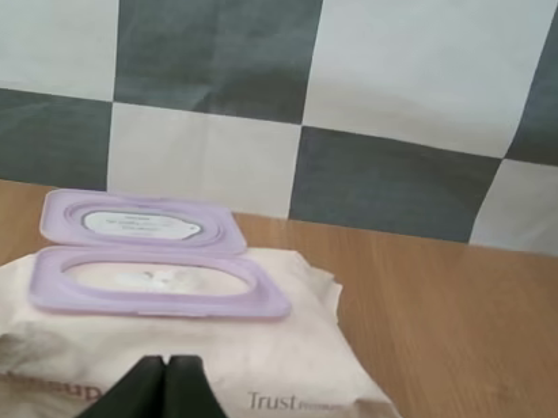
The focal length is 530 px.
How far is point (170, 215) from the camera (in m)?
0.318
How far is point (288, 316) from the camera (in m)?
0.233
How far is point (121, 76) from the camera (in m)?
0.426
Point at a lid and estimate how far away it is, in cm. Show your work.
Pixel: (76, 216)
Edges: (43, 214), (239, 230)
Size in pixels = sqrt((239 - 43)^2 + (230 - 214)^2) = 197 px
Physical size: about 10.9 cm
Distance = focal length * physical size / size in pixels = 530 * 10.9 / 197 = 29.3 cm
